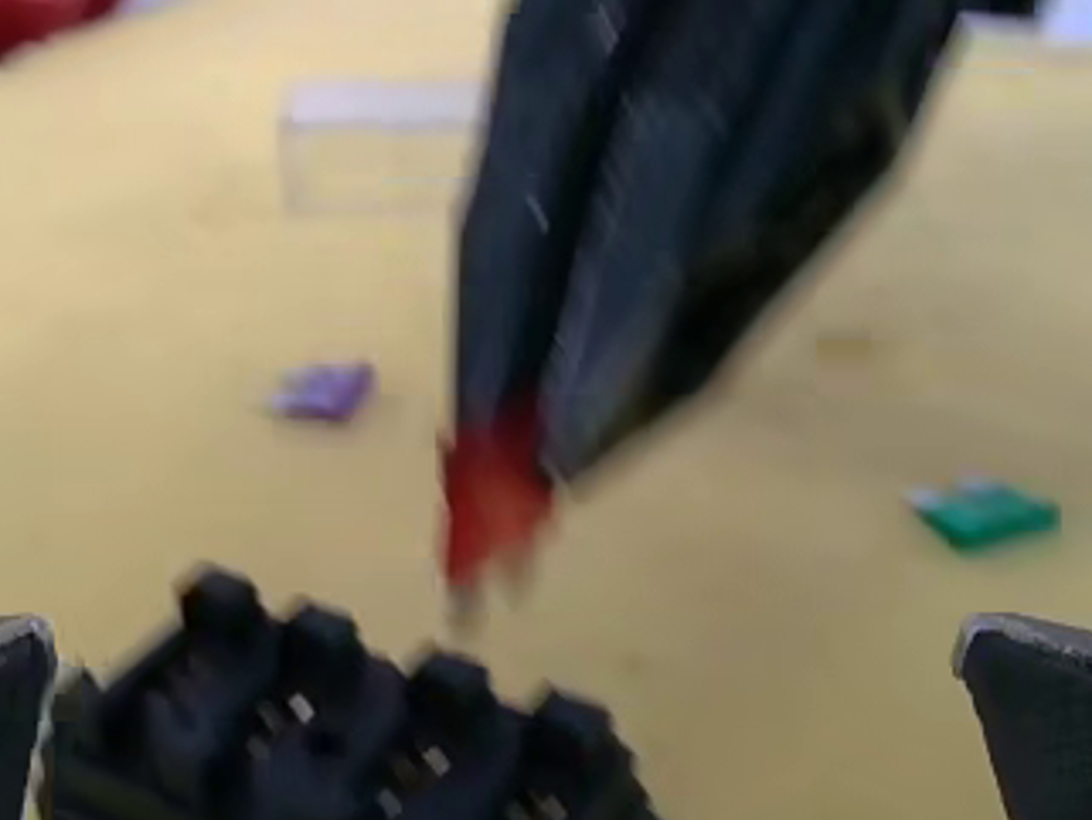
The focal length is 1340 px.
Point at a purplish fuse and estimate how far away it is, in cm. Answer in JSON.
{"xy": [318, 389], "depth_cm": 27.4}
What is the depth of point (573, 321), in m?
0.108
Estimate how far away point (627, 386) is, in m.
0.104
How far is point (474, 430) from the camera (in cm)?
11.0
